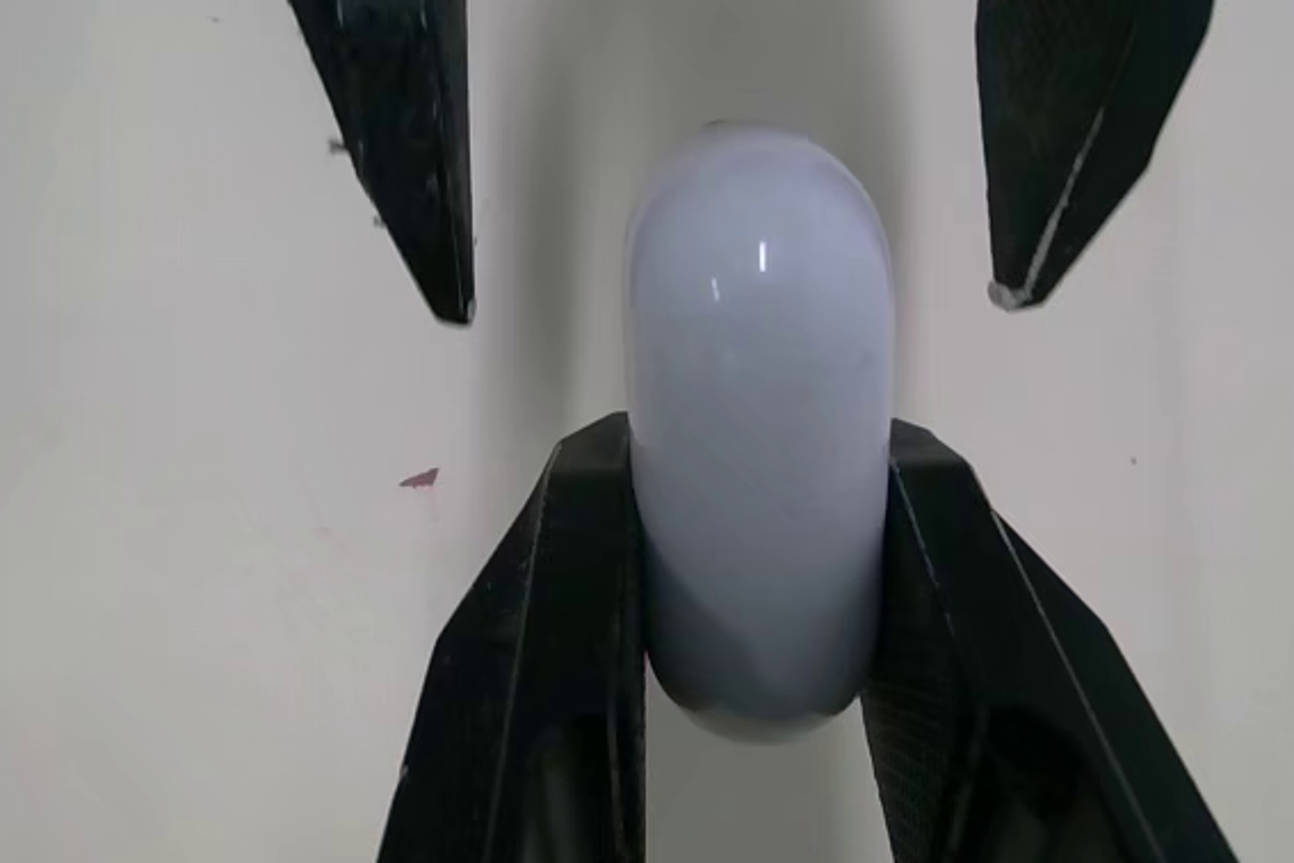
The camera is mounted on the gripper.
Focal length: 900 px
> Width of the white earbud case please. Answer in centimetres.
~2.0 cm.
> Checking: how far is the white earbud case from my camera right now in centimetres?
~6.5 cm.
> what length is the white earbud case
Answer in centimetres.
~5.0 cm.
